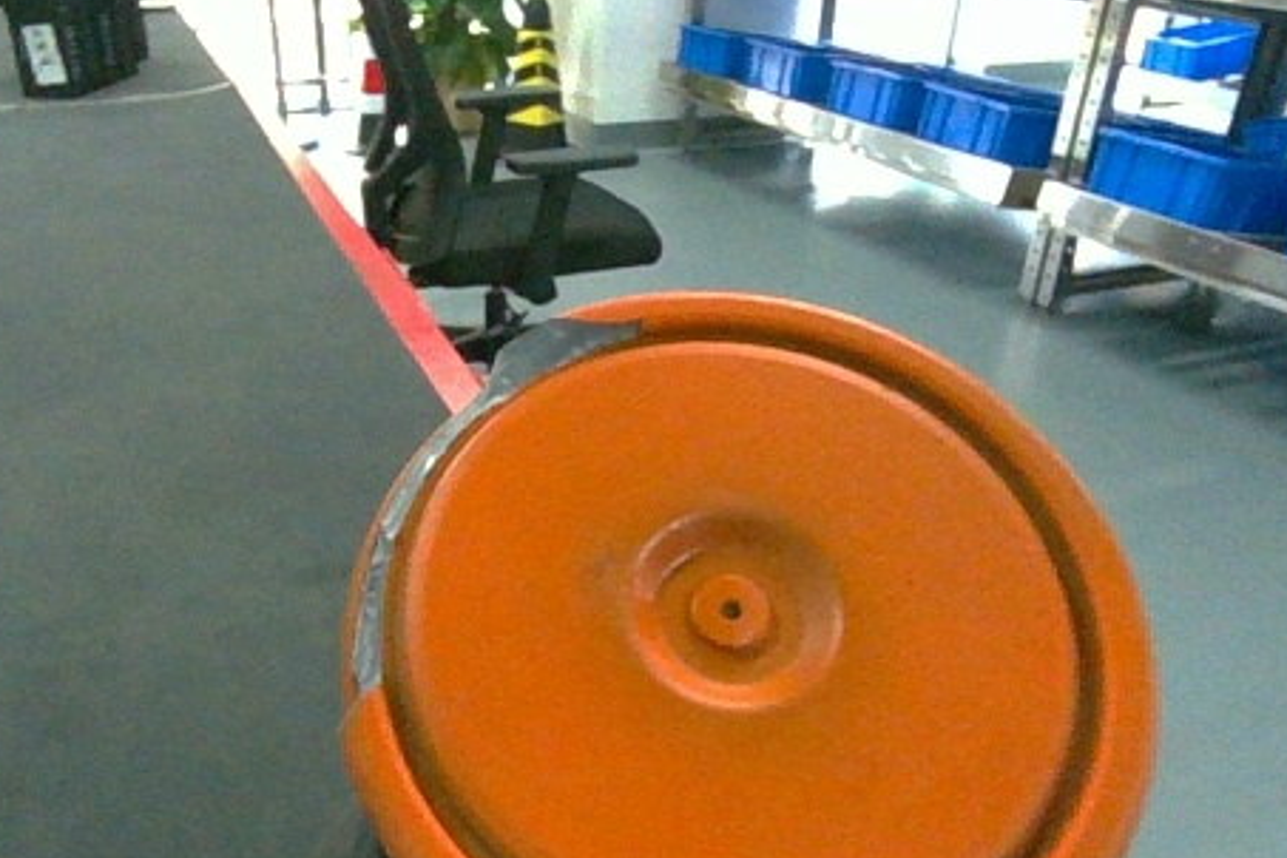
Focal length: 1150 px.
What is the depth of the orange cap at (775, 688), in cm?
6.6
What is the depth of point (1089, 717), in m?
0.065
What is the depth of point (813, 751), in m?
0.064
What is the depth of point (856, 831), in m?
0.063
